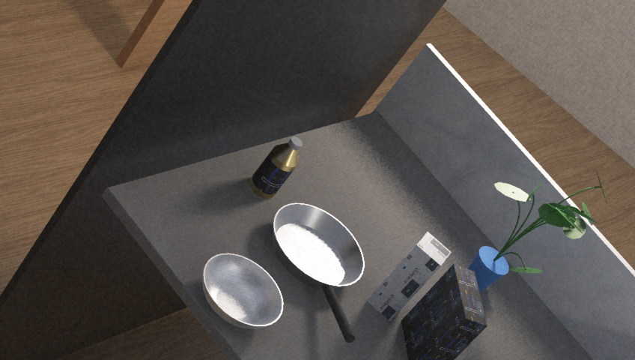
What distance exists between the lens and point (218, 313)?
2.941 meters

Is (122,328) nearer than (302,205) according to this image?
No

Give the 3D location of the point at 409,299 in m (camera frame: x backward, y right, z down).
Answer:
(-3.236, 0.206, 0.268)

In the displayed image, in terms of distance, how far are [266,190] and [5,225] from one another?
1126 millimetres

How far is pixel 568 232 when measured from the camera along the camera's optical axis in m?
3.371

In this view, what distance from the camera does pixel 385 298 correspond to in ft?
10.702

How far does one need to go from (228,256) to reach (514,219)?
935 mm

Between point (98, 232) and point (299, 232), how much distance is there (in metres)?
0.474

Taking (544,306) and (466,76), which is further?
(466,76)

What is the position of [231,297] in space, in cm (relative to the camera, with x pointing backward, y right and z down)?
(-304.0, -18.1, 24.8)

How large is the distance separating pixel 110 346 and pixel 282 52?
1.193 meters

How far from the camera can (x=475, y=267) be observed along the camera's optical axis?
3522 millimetres

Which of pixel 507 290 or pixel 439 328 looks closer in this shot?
pixel 439 328

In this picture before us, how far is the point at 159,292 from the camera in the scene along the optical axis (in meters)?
4.017

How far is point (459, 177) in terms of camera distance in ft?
12.314

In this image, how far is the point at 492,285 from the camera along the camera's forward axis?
3602mm

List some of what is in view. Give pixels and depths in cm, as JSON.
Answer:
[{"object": "bottle", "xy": [275, 169], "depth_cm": 328.3}, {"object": "pan", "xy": [318, 253], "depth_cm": 330.1}]

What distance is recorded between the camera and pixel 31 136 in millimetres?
4447
